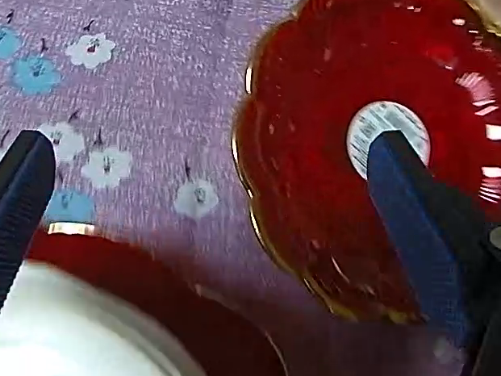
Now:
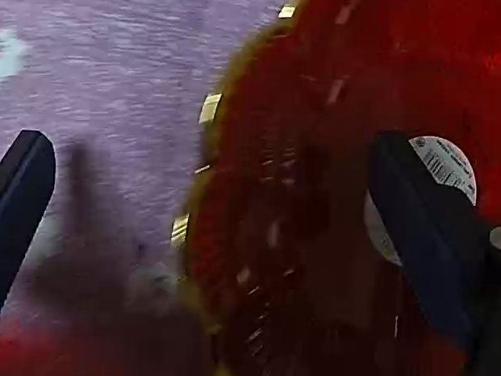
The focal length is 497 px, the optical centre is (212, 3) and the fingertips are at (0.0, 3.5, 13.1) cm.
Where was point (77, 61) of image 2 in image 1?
[147, 53]
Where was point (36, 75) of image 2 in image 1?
[121, 61]
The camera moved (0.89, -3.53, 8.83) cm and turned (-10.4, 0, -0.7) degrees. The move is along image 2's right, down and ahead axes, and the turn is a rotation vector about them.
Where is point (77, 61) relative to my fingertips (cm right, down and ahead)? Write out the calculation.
Same point in image 1: (147, 53)
Lens distortion: small
Without the rotation = (147, 53) rotated by (10.4, 0, 0.7) degrees = (147, -38)
Parallax in y = -38 - 61 = -99 px
Pixels from centre = -38 - 3 = -41 px
Depth = (focal length · move down - pixels from centre · move ahead) / parallax = (497 · (-3.53) - (-41) · 8.83) / (-99) = (-1754.41 - (-362.03)) / (-99) = -1392.38 / (-99) = 14.1 cm
Right of the camera = (x - centre x) · depth / focal length = (77 - 212) · 14.1 / 497 = -3.8 cm
Down from the camera = (y - centre y) · depth / focal length = (61 - 3) · 14.1 / 497 = 1.6 cm
From the fingertips = (right, down, depth) - fingertips = (-3.8, 1.6, 14.1) - (0.0, 3.5, 13.1) = (-3.8, -1.9, 1.0) cm
Is that point where the fingertips would close? maybe
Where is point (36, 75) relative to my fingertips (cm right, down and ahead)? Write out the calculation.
Same point in image 1: (121, 61)
Lens distortion: small
Without the rotation = (121, 61) rotated by (10.4, 0, 0.7) degrees = (121, -31)
Parallax in y = -31 - 75 = -106 px
Pixels from centre = -31 - 3 = -34 px
Depth = (focal length · move down - pixels from centre · move ahead) / parallax = (497 · (-3.53) - (-34) · 8.83) / (-106) = (-1754.41 - (-300.22)) / (-106) = -1454.19 / (-106) = 13.7 cm
Right of the camera ≈ -5.1 cm
Down from the camera ≈ 2.1 cm
From the fingertips = (right, down, depth) - fingertips = (-5.1, 2.1, 13.7) - (0.0, 3.5, 13.1) = (-5.1, -1.4, 0.6) cm
Is that point where the fingertips would close? no
